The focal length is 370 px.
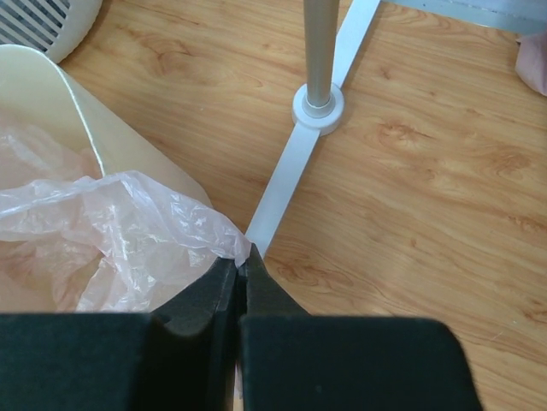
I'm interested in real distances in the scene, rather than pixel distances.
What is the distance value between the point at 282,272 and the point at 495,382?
23.1 centimetres

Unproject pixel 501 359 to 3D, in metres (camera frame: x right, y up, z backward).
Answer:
(0.222, -0.150, -0.366)

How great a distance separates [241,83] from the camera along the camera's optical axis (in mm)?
457

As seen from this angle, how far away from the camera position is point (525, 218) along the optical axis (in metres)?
0.38

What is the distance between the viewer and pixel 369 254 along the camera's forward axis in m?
0.40

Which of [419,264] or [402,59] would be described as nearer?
[419,264]

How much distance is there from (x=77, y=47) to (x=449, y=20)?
48.8 cm

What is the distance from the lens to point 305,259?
0.41 metres

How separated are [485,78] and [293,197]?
0.25 m

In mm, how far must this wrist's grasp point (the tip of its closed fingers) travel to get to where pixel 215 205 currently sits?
294

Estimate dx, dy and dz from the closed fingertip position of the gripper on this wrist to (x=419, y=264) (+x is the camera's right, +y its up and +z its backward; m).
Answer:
(0.165, -0.043, -0.243)

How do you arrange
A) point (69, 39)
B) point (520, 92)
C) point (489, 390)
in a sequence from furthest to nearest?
point (69, 39) → point (520, 92) → point (489, 390)

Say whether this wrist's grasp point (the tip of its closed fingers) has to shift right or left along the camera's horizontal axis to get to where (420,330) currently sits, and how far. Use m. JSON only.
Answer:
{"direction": "right", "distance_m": 0.026}

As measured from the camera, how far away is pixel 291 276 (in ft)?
1.34

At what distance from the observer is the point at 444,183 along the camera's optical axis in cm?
40.2

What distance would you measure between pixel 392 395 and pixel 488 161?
43.4 centimetres

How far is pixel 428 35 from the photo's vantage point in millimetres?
432

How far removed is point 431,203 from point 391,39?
0.651 ft

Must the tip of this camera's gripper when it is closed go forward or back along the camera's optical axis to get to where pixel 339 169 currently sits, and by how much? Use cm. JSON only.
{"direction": "forward", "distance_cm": 27.2}

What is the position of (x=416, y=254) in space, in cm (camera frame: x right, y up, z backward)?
(15.0, -5.2, -39.4)

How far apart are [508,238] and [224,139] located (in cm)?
32.7

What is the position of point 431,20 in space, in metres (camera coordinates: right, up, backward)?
(0.184, 0.216, -0.434)

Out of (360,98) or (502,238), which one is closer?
(502,238)

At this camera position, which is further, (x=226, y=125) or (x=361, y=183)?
(x=226, y=125)

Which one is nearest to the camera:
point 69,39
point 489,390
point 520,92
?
point 489,390

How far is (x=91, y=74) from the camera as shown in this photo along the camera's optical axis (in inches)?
19.47

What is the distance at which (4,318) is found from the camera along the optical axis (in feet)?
0.11
